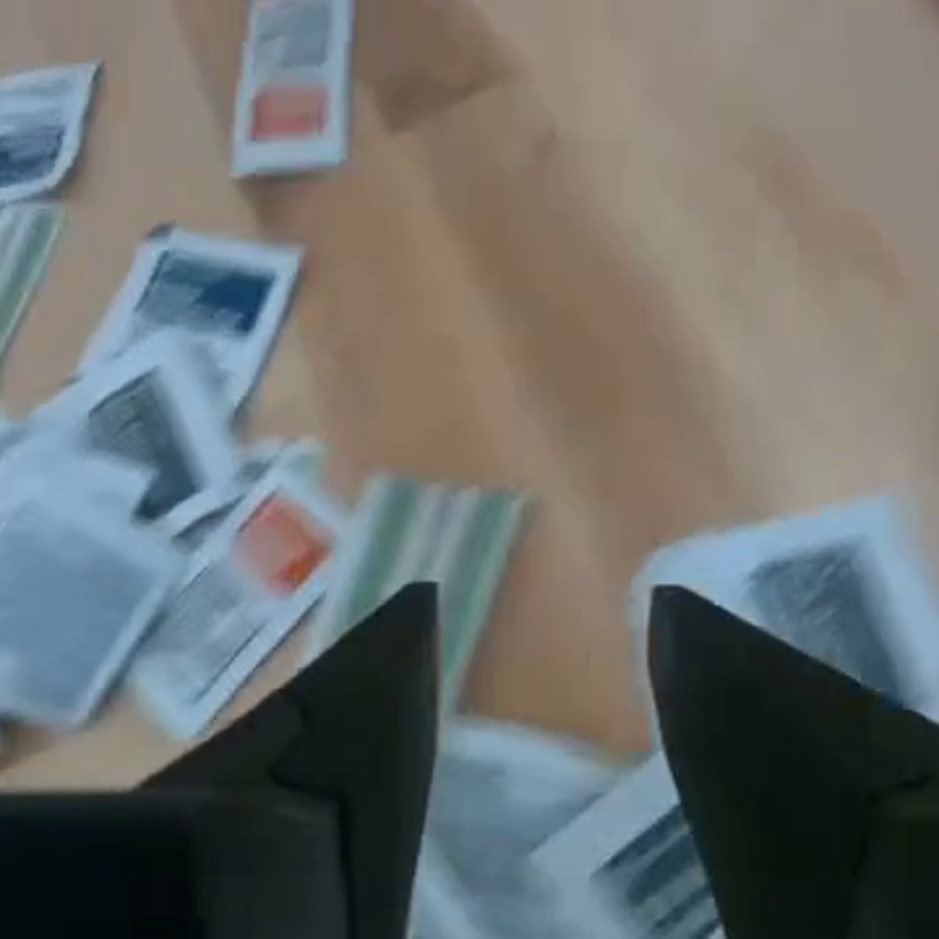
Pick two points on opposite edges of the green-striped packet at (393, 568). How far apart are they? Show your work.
True size ~ 3.6 cm
Edge pixels: (342, 549), (488, 605)
Size in the image = sqrt((488 - 342)**2 + (605 - 549)**2) = 156 px
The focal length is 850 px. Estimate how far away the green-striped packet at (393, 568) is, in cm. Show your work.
Depth = focal length * true size / size in the image = 850 * 3.6 / 156 = 19.6 cm
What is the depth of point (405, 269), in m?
0.21
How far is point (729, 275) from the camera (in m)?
0.19
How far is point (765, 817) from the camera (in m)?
0.07
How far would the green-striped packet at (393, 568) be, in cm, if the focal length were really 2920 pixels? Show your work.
Depth = focal length * true size / size in the image = 2920 * 3.6 / 156 = 67.4 cm
